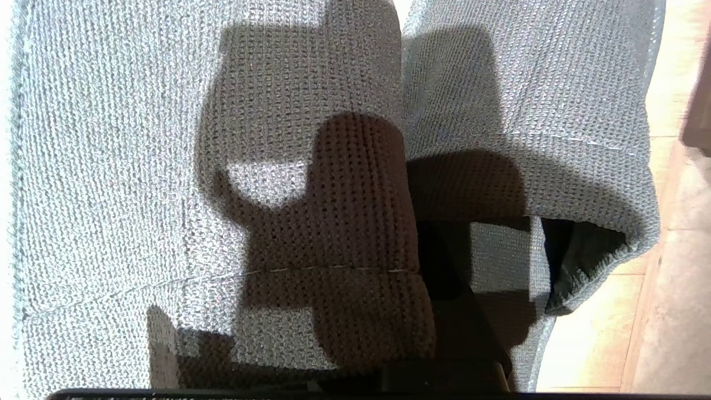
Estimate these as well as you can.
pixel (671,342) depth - 0.540 m.
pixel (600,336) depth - 0.541 m.
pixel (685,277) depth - 0.516 m.
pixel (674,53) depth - 0.437 m.
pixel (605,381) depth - 0.560 m.
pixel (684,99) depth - 0.452 m.
